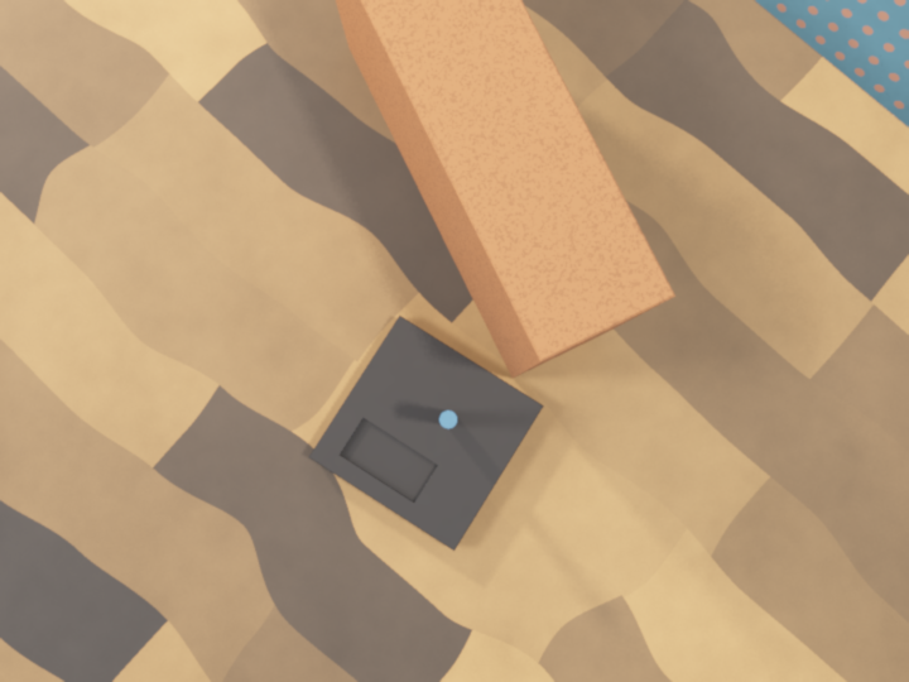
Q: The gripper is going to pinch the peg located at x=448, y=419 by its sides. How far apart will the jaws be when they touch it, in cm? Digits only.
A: 0.8
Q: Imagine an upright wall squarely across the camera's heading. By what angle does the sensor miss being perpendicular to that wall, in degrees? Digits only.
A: 5
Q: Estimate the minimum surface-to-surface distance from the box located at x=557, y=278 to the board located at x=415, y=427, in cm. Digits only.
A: 0.5
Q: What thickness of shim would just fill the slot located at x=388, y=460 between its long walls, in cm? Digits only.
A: 2.3
